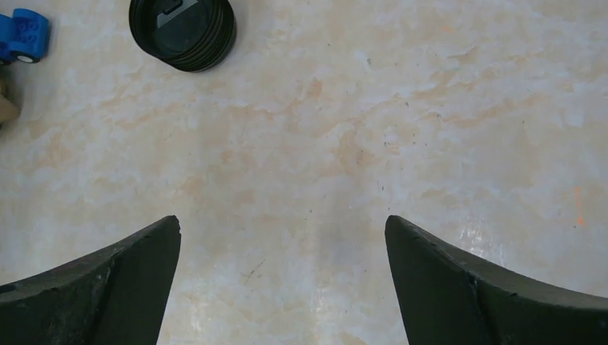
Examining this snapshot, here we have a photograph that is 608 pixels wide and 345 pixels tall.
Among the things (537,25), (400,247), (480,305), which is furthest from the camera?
(537,25)

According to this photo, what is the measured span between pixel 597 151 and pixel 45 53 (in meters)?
0.604

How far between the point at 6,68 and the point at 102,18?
0.157 meters

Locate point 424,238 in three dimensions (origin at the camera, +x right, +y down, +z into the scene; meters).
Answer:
(0.040, 0.022, 0.115)

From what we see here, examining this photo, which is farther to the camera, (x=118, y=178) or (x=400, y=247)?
(x=118, y=178)

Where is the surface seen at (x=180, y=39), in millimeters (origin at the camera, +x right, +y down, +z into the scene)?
(-121, -129, 334)

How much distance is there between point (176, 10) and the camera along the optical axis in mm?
335

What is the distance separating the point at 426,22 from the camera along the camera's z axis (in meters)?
0.331

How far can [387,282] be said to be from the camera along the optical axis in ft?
0.992

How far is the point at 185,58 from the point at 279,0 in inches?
4.75

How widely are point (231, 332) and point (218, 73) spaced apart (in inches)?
10.39

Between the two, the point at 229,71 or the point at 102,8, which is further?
the point at 102,8

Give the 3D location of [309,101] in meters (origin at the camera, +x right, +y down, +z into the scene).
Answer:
(0.005, -0.070, 0.344)

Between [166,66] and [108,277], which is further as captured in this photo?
[166,66]

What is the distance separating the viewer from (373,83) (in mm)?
333

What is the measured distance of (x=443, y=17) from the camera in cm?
32.9

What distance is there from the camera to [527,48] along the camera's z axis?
30.8 cm

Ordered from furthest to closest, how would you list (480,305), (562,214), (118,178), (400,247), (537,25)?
(118,178) > (537,25) > (562,214) > (400,247) > (480,305)

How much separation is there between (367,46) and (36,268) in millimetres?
439

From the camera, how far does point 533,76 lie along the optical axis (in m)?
0.304

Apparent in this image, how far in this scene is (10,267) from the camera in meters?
0.392

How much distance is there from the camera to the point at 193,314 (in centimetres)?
33.5

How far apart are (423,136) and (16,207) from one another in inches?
18.54
